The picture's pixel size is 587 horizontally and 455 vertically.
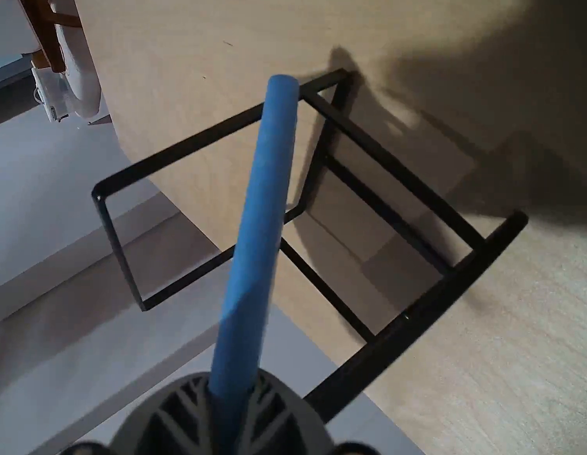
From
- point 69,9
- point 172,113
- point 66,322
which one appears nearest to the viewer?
point 172,113

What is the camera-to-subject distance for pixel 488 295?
0.201m

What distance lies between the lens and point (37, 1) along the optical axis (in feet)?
5.435

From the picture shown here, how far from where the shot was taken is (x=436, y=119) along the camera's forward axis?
0.179m

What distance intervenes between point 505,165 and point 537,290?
6.2 cm

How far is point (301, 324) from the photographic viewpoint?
1.297 ft

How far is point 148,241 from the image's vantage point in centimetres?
178.7

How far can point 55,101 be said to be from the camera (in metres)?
1.988

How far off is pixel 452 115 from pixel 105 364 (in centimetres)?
153.8

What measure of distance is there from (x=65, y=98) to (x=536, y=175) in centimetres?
247.6

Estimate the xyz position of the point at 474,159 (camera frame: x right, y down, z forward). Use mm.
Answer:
(80, -30, 174)

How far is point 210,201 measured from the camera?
420mm

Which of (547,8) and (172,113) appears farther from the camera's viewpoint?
(172,113)

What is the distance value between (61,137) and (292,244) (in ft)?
7.380

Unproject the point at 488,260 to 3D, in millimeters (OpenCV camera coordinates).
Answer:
(79, 12, 156)

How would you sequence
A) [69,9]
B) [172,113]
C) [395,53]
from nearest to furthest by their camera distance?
[395,53] < [172,113] < [69,9]

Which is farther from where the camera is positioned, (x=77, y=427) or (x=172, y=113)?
(x=77, y=427)

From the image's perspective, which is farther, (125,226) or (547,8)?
(125,226)

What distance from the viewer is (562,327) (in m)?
0.175

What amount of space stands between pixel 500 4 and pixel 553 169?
64 mm

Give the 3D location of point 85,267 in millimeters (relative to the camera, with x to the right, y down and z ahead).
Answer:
(-959, 169, 1636)

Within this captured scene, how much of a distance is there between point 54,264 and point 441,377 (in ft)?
5.501

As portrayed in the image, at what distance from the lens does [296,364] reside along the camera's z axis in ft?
3.968
